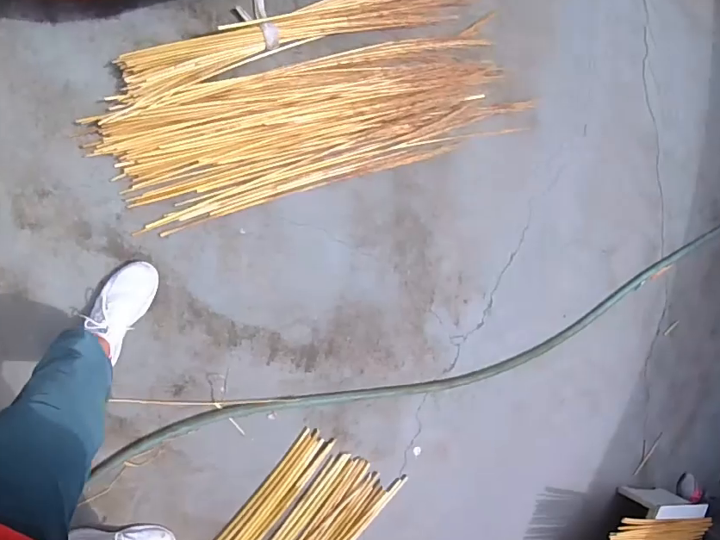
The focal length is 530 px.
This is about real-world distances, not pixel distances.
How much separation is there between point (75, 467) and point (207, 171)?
2.270ft

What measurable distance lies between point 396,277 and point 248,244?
0.350m

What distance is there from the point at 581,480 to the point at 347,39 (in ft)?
4.860

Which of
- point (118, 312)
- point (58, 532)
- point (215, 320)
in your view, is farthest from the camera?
point (215, 320)

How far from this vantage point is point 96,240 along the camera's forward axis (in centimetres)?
97.9

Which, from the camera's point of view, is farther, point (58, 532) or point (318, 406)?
point (318, 406)

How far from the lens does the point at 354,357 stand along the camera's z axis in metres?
1.218

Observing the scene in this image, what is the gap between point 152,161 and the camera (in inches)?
39.28

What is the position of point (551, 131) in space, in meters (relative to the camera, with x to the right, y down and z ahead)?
(0.530, -0.368, 1.337)

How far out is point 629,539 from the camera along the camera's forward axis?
53.05 inches

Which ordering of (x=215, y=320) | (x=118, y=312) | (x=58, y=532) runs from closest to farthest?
(x=58, y=532), (x=118, y=312), (x=215, y=320)

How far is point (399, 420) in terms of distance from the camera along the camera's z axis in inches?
50.03

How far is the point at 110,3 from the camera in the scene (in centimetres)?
94.6

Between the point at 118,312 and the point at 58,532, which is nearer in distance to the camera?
the point at 58,532

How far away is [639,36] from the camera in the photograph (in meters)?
1.495

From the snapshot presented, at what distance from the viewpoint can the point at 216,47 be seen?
0.995 meters

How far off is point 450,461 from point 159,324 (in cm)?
83.1

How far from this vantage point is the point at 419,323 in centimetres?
126.1

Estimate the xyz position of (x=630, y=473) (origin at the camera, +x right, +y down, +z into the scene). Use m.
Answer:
(1.035, 0.713, 1.668)

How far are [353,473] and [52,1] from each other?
4.271 ft

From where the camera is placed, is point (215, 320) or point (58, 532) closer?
point (58, 532)

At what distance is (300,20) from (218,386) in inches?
32.07

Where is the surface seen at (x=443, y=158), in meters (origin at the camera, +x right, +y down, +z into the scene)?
(0.207, -0.264, 1.243)
